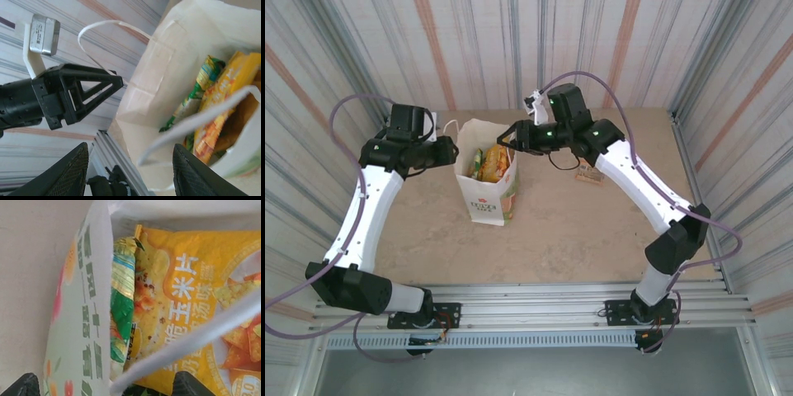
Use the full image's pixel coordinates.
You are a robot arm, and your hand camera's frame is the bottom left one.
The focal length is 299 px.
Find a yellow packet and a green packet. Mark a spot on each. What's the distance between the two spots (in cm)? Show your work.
Yellow packet: pixel (218, 362), depth ~ 20.4 cm
Green packet: pixel (123, 301), depth ~ 22.0 cm
Difference across the image ~ 7.7 cm
Depth difference = 22.0 - 20.4 = 1.6 cm
Total distance = sqrt(difference across the image**2 + depth difference**2) = sqrt(7.7**2 + 1.6**2) = 7.9 cm
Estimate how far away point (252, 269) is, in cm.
19.7
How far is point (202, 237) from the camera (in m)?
0.224
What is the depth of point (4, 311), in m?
0.352
